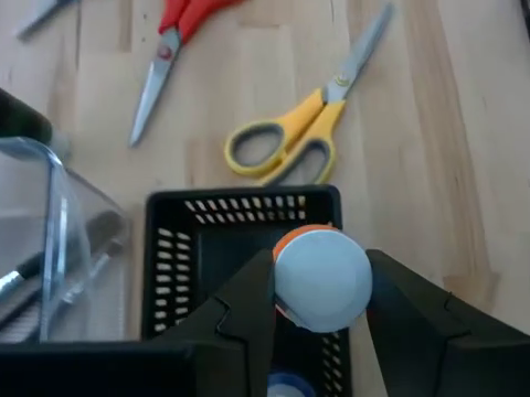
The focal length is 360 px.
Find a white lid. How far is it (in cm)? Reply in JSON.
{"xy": [320, 279], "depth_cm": 9.7}
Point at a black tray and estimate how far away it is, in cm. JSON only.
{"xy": [180, 204], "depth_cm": 21.3}
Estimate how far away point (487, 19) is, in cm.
28.3
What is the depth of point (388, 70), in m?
0.277
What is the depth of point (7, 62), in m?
0.289
